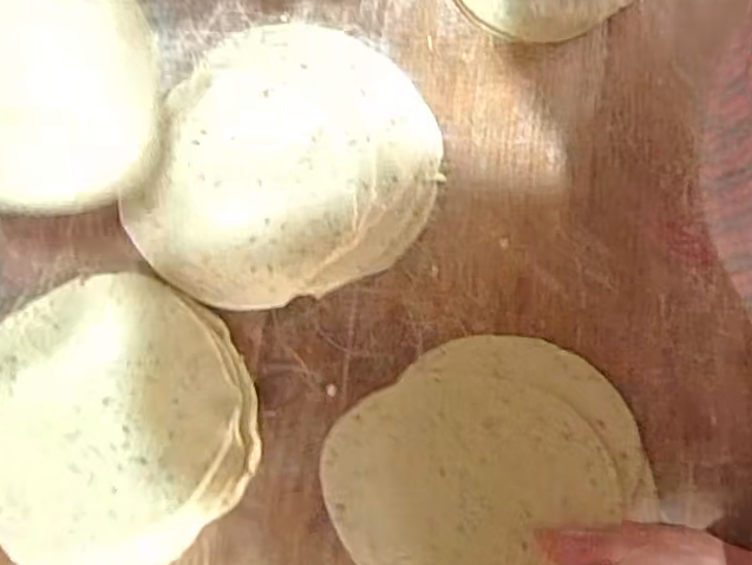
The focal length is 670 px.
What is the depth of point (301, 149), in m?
0.405
